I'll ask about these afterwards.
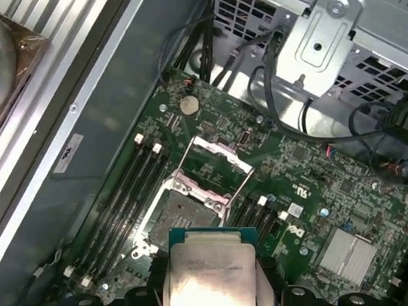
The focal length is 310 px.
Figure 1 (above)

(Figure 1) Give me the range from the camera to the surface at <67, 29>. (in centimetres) 35.2
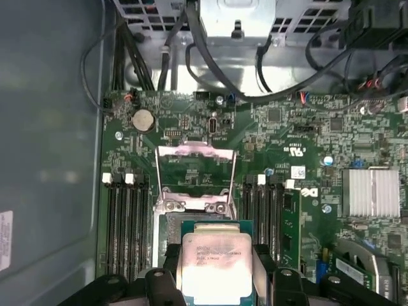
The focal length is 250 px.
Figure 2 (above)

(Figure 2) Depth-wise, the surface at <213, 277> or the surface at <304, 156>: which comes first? surface at <213, 277>
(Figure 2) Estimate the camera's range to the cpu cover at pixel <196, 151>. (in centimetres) 23.6
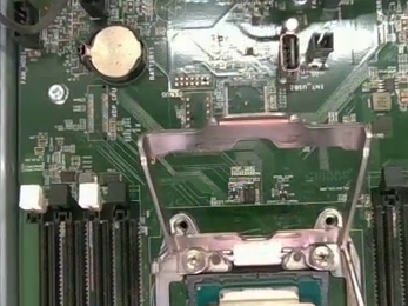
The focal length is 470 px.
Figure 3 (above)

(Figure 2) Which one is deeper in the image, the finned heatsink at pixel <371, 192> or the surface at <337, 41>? surface at <337, 41>
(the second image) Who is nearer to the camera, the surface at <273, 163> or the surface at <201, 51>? surface at <201, 51>
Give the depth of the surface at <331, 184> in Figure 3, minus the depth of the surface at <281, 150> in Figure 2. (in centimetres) -6.3
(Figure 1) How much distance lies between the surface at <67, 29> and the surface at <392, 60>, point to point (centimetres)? 33.2
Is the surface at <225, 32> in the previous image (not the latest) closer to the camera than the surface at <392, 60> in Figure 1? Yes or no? Yes.
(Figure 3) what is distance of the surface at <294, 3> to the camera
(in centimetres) 18.0
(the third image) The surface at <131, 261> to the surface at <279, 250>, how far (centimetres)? 5.5
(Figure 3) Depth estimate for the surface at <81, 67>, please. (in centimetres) 18.6
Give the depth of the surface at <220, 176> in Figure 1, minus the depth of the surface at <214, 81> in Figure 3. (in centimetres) 13.9
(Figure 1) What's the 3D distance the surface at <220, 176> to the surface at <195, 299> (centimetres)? 17.5
